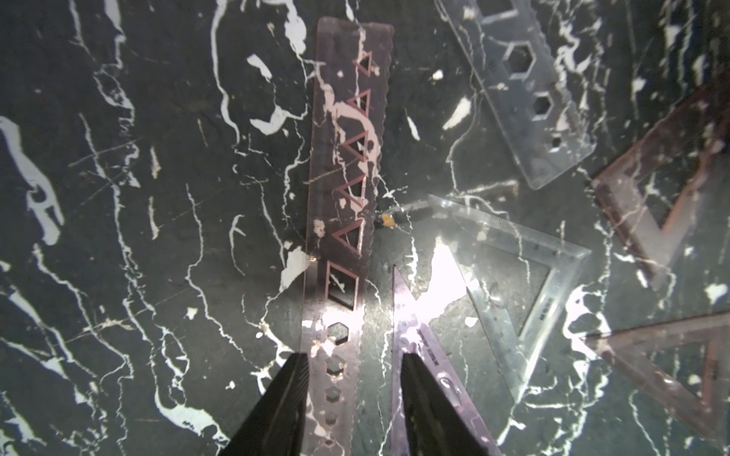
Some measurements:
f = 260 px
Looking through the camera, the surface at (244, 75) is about 4 in away.
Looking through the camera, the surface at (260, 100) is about 4 in away.
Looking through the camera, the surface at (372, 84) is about 4 in away.
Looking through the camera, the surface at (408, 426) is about 3 in away.
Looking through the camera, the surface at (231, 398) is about 5 in away.
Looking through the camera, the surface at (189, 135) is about 4 in away.
